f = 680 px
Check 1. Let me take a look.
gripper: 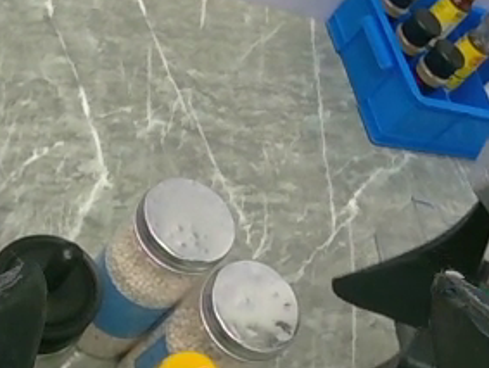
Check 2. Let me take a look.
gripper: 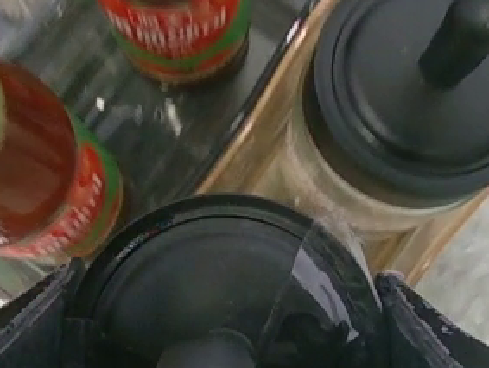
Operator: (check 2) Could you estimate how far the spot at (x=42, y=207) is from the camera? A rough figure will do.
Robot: Around 0.18 metres.
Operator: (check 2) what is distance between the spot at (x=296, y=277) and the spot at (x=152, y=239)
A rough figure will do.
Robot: Estimated: 0.03 metres.
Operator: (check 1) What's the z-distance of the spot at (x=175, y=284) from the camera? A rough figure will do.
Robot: Its depth is about 0.39 metres.
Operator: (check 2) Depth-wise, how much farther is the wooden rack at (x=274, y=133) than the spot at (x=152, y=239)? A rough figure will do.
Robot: Roughly 0.13 metres farther from the camera.
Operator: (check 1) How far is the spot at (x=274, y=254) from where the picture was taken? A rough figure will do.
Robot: Looks like 0.60 metres.
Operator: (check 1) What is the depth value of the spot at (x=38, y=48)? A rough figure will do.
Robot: Approximately 0.59 metres.
